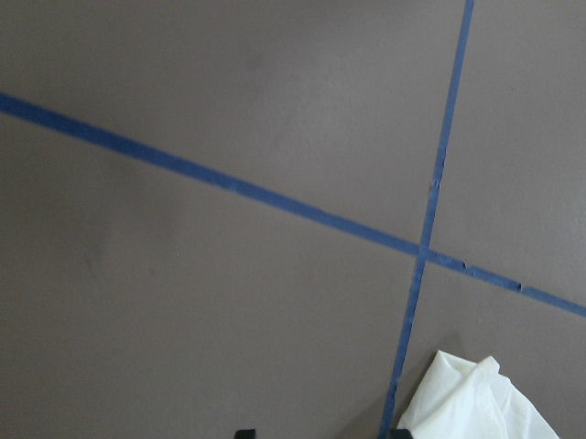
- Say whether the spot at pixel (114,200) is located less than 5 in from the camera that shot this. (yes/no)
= no
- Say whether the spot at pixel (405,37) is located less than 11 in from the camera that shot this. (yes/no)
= no
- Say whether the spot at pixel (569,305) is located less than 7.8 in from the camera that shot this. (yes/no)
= no
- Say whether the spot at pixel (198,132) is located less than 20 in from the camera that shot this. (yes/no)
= yes
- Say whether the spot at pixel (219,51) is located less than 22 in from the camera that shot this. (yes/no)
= yes
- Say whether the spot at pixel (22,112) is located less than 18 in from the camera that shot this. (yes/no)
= yes
